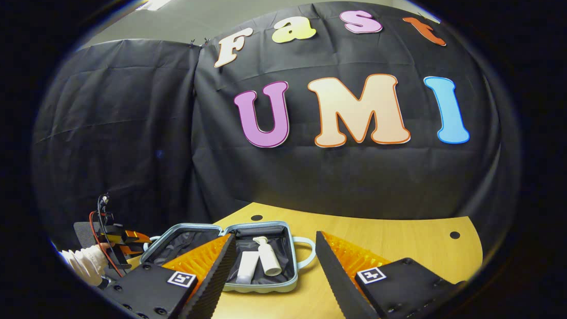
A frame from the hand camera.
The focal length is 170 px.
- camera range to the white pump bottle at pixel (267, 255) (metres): 0.390
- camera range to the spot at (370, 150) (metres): 0.561
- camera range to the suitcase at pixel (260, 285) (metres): 0.262
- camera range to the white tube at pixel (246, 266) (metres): 0.353
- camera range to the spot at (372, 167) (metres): 0.565
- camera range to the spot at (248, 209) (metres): 0.809
